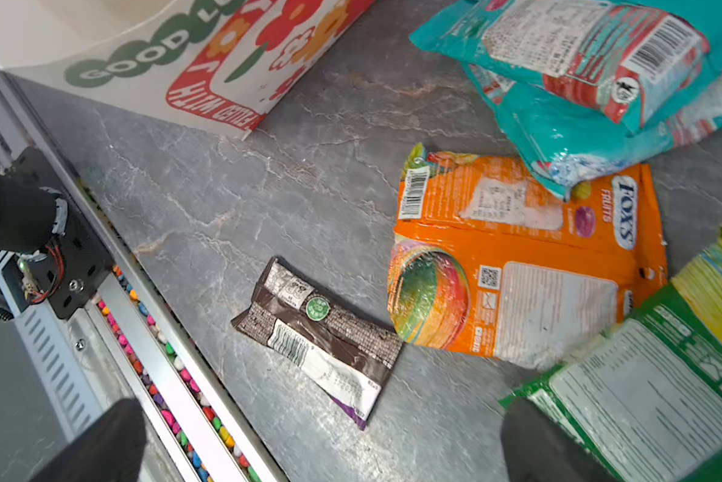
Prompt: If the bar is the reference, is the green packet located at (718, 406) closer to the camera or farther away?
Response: closer

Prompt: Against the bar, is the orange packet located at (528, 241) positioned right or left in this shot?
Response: right

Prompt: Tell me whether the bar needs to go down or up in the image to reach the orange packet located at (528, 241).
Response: up

